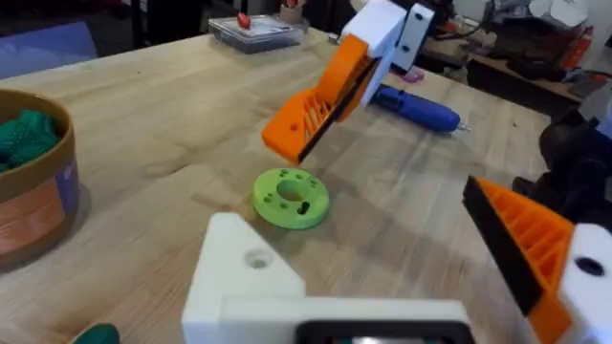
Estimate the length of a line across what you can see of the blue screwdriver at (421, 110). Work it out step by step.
True span ≈ 4.5 cm
Endpoints: (417, 123), (426, 99)
Span in the image = √((426 − 417)² + (123 − 99)²) = 26 px
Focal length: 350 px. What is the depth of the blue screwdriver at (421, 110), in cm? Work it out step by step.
Depth = focal length × true span ÷ span in the image = 350 × 4.5 ÷ 26 = 60.6 cm
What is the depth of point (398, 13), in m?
0.288
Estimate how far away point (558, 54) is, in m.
1.753
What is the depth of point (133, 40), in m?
2.693
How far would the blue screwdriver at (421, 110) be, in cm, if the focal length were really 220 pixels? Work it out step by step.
Depth = focal length × true span ÷ span in the image = 220 × 4.5 ÷ 26 = 38.1 cm
